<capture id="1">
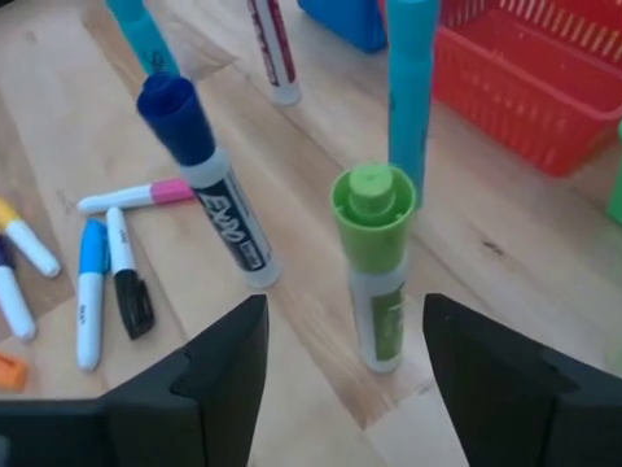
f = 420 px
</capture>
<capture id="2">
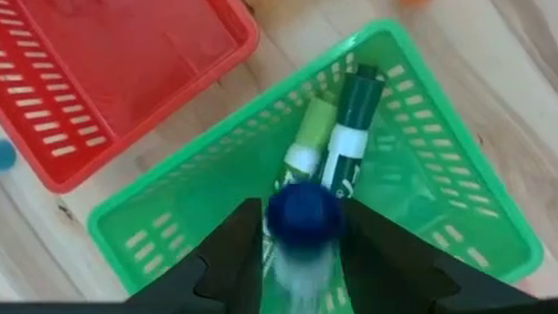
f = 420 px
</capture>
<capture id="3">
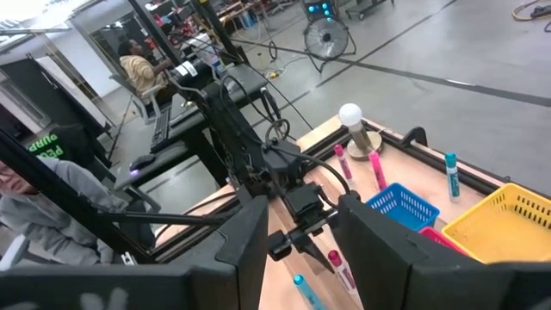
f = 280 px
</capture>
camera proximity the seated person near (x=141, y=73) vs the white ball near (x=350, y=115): The white ball.
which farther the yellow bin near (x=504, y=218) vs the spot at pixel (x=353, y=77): The spot at pixel (x=353, y=77).
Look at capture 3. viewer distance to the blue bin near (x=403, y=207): 582 millimeters.
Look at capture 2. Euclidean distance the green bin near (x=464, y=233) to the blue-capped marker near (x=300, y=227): 132 millimeters.
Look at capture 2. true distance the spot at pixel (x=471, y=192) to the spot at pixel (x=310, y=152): 72 millimeters.
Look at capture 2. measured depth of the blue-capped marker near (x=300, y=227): 92 millimeters.
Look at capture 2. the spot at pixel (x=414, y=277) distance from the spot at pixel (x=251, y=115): 108 millimeters.
